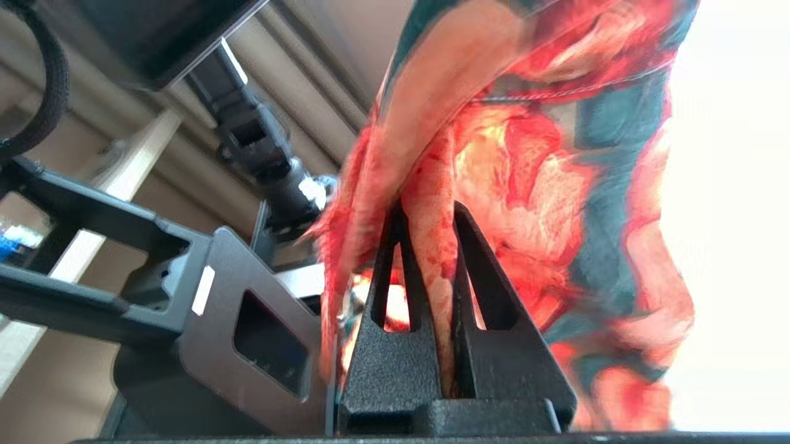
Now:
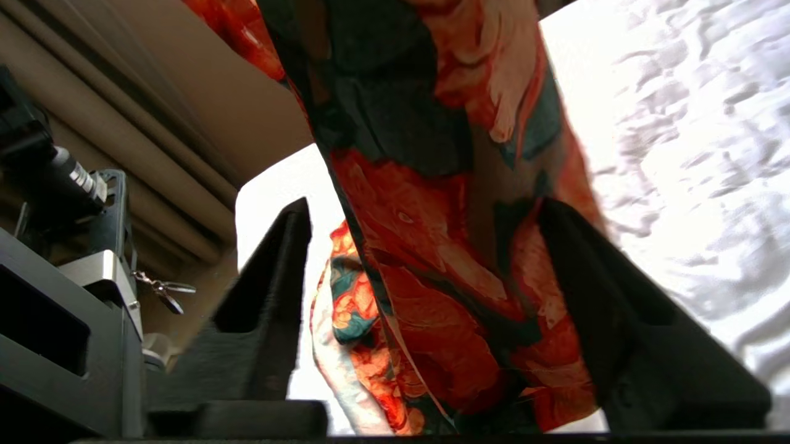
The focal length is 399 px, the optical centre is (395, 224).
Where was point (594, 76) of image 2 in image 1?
out of view
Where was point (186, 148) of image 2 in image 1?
[346, 97]
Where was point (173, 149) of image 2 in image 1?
[335, 98]
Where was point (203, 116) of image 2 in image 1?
[366, 63]
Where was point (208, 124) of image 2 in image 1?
[371, 72]
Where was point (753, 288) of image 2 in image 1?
out of view
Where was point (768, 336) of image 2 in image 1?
out of view
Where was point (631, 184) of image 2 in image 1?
out of view
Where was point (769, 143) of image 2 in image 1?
out of view
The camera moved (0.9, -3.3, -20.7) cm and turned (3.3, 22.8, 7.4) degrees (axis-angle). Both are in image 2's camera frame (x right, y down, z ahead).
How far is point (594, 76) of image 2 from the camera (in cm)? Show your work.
Match in image 1: out of view, so can't triangulate
Depth by eye ≈ 74.5 cm
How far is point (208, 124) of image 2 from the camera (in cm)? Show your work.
Match in image 1: (371, 72)
Lens distortion: small
With the camera's turn undone = (371, 72) rotated by (-3.3, -22.8, -7.4) degrees = (180, 97)
Shift in x = 180 - 208 = -28 px
Pixels from centre = 180 - 395 = -215 px
Depth = (focal length · move right - pixels from centre · move ahead) / shift = (399 · 0.9 - (-215) · (-20.7)) / (-28) = (359.1 - 4450.5) / (-28) = -4091.4 / (-28) = 146.1 cm
